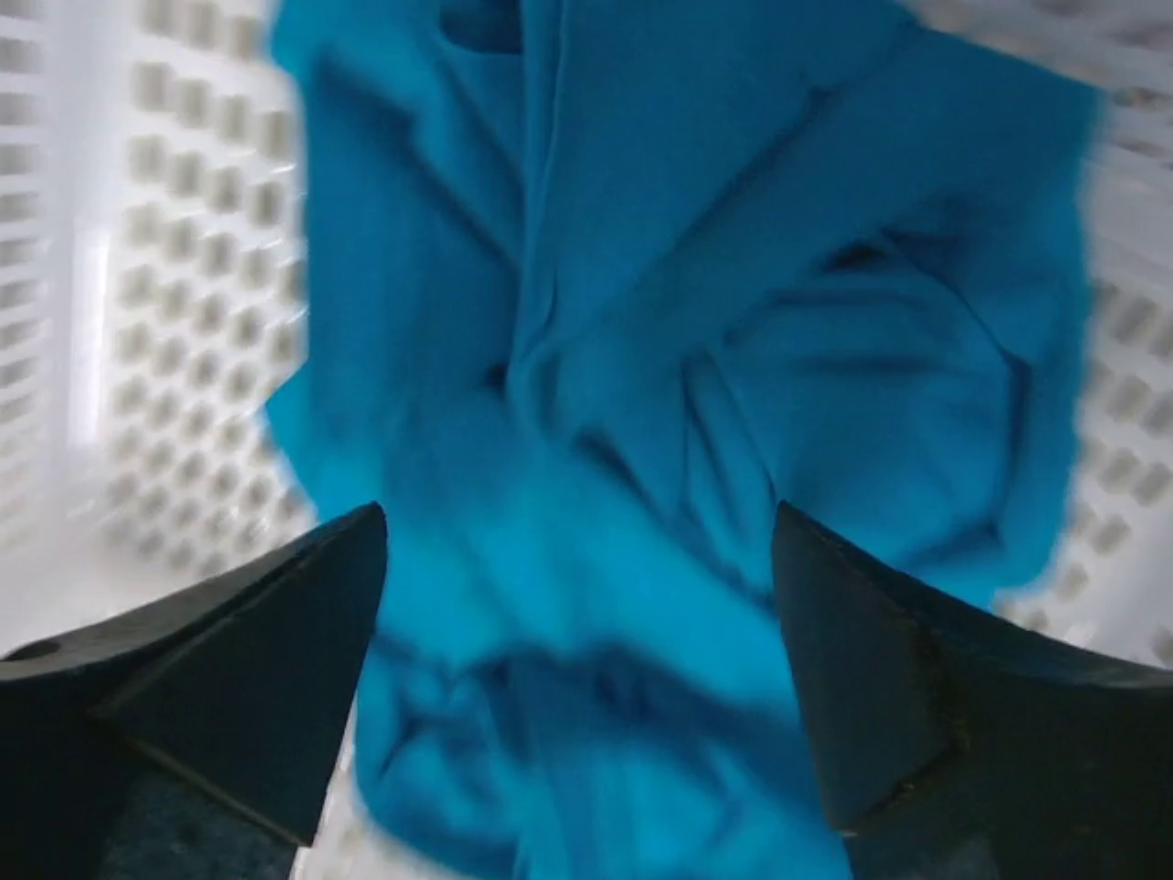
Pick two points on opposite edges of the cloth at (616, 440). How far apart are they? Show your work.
Real size ≈ 18.2 cm
Edge pixels: (279, 440), (1074, 440)
Size in the image = 1074 - 279 = 795 px
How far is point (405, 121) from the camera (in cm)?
13.9
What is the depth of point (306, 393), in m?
0.17
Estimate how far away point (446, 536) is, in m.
0.17
